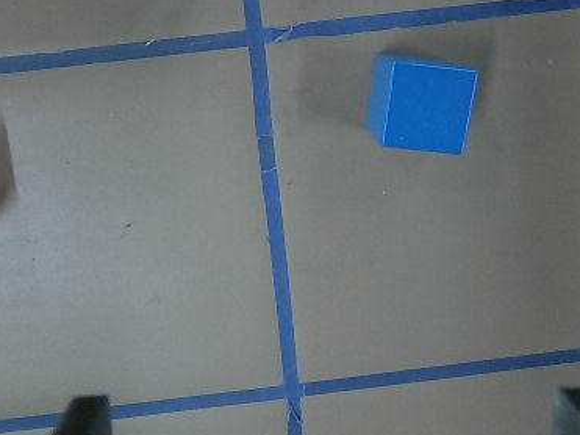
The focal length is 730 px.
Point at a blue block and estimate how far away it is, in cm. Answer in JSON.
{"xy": [421, 97], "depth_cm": 40.7}
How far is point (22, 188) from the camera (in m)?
0.456
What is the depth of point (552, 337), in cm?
49.5
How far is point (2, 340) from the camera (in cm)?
47.6
